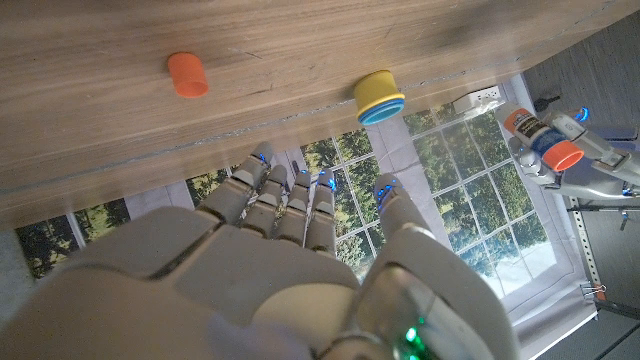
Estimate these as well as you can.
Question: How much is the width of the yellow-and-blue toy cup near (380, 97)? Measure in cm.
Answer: approx. 6.7 cm

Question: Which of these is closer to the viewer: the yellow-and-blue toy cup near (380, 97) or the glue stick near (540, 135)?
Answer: the glue stick

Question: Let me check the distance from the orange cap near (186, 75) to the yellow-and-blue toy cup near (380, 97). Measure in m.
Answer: approx. 0.259 m

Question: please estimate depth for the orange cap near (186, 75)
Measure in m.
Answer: approx. 0.188 m

